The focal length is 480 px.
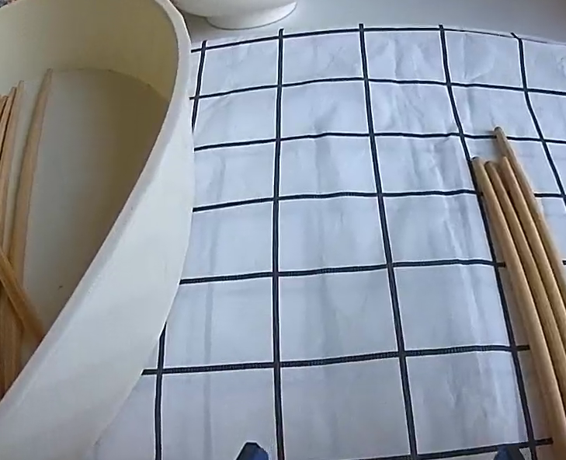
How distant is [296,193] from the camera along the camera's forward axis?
0.22 m

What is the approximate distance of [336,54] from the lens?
0.872 ft

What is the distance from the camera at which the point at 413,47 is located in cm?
26.2

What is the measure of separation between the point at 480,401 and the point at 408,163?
0.395ft

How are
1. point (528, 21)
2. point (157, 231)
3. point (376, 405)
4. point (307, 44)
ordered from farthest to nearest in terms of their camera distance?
1. point (528, 21)
2. point (307, 44)
3. point (376, 405)
4. point (157, 231)

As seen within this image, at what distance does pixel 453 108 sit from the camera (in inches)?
9.69

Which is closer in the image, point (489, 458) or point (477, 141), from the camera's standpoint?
point (489, 458)

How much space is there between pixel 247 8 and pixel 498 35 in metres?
0.16

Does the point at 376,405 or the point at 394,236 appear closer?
the point at 376,405

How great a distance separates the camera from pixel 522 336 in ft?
0.55

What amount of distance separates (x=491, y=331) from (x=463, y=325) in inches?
0.45

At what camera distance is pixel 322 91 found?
255mm

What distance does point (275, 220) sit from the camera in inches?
8.42

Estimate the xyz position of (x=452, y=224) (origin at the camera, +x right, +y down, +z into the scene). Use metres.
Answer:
(0.075, -0.004, 0.203)

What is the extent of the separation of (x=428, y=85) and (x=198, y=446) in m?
0.22

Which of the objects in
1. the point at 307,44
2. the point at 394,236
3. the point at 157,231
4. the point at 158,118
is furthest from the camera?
the point at 307,44

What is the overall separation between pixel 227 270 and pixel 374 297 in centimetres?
6.3

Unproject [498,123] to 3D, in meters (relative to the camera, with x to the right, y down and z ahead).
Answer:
(0.114, -0.063, 0.239)

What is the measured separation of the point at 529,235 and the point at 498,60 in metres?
0.12

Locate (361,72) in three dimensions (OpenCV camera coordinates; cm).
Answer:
(4.0, -9.0, 25.8)

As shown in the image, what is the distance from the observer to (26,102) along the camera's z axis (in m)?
0.26

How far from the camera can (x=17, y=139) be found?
0.790ft

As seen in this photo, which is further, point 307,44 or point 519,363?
point 307,44
